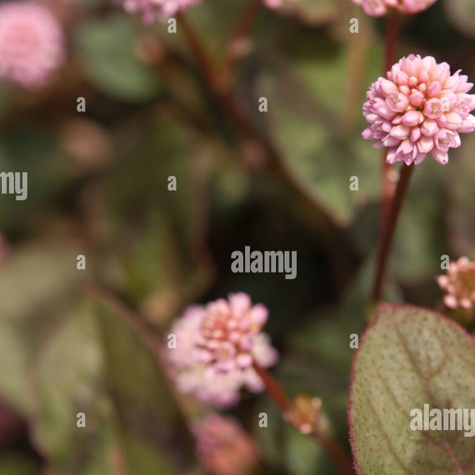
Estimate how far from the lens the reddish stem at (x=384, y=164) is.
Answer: Around 3.9 inches
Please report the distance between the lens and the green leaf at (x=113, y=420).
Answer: Around 4.4 inches
